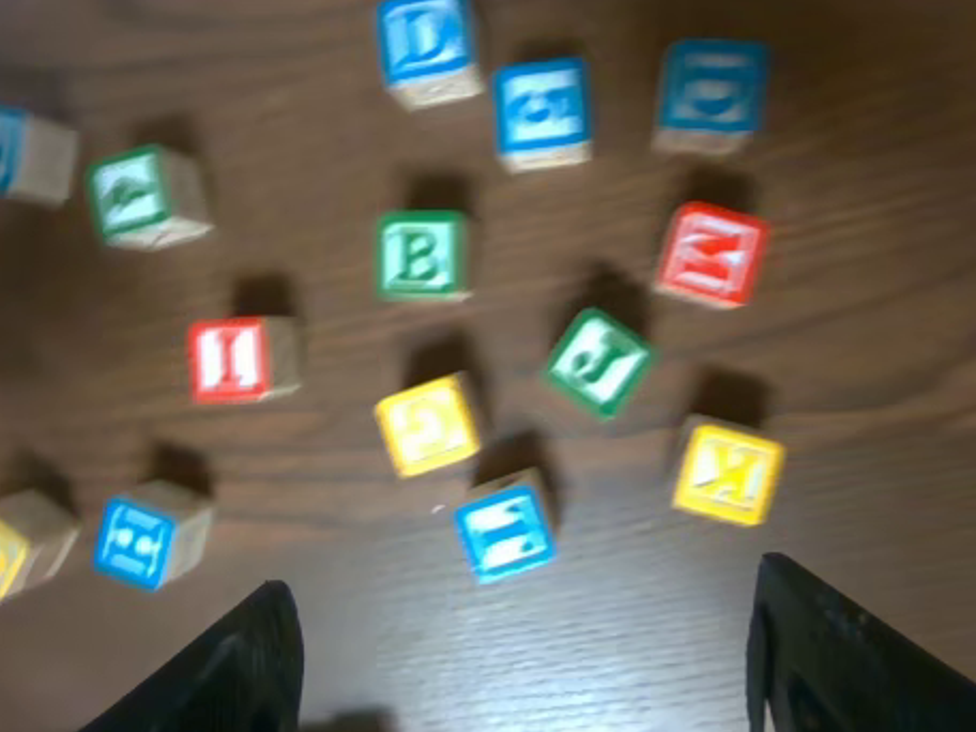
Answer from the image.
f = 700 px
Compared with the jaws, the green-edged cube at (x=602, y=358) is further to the right in the image.
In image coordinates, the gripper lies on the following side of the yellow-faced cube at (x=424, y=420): right.
